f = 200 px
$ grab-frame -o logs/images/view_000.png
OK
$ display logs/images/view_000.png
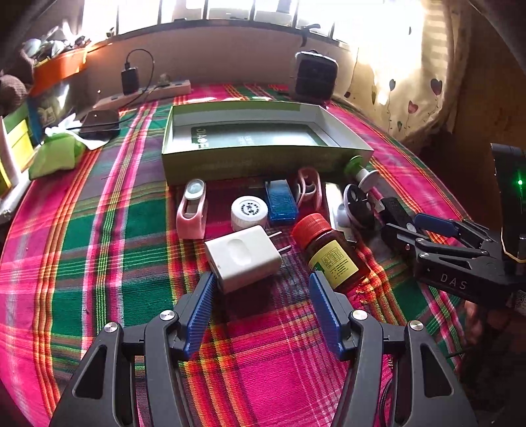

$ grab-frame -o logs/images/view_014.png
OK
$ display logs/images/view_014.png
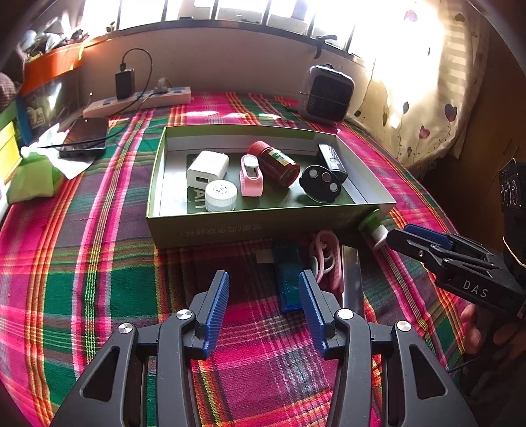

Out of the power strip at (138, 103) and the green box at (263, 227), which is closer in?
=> The green box is nearer the lens.
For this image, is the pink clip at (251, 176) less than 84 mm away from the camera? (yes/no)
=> No
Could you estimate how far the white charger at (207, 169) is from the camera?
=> About 178 mm.
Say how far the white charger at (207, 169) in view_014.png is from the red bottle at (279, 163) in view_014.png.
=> Around 70 mm, point to point.
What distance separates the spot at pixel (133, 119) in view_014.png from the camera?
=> 283 mm.
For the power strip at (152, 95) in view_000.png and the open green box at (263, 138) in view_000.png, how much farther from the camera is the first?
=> The power strip at (152, 95) in view_000.png sits 98 mm further back.
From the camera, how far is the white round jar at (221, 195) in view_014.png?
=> Estimated at 160 mm.
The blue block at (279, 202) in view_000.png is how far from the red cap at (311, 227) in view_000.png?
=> Best guess: 39 mm.
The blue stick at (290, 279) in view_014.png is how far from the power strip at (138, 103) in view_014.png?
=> ~434 mm
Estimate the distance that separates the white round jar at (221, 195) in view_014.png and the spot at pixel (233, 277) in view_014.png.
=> roughly 65 mm
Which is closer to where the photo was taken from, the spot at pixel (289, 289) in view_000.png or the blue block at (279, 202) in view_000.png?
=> The closer one is the spot at pixel (289, 289) in view_000.png.
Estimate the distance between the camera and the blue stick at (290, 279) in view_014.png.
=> Close to 135 mm.
